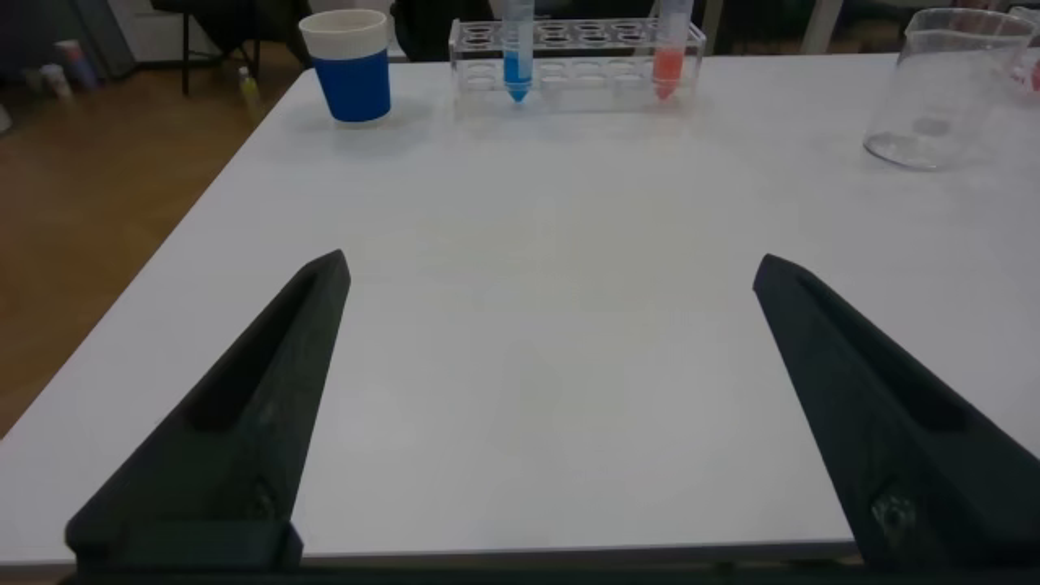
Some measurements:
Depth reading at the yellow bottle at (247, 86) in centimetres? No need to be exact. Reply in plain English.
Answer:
The camera sees the yellow bottle at (247, 86) at a depth of 214 cm.
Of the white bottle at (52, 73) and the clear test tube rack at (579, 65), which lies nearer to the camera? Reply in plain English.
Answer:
The white bottle at (52, 73) and the clear test tube rack at (579, 65) differ in depth, and the closer of them is the clear test tube rack.
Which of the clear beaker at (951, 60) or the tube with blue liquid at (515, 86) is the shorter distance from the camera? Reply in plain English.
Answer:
Comparing how far the clear beaker at (951, 60) and the tube with blue liquid at (515, 86) are from the camera, the nearer is the clear beaker.
